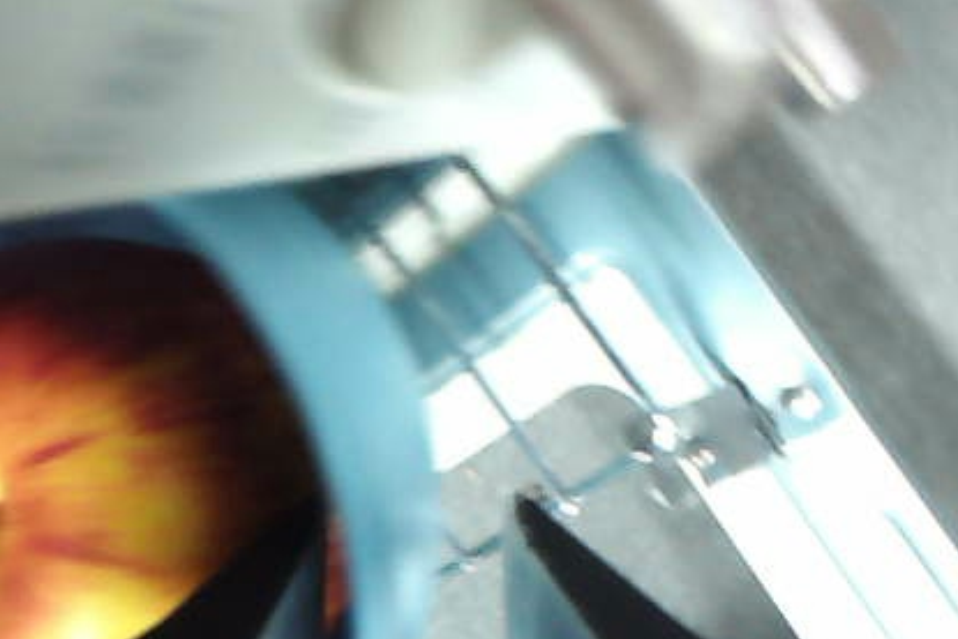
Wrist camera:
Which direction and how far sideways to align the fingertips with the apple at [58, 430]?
left 1.7 in
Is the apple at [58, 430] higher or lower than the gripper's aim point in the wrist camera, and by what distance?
up 0.7 in
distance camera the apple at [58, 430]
about 4.8 in
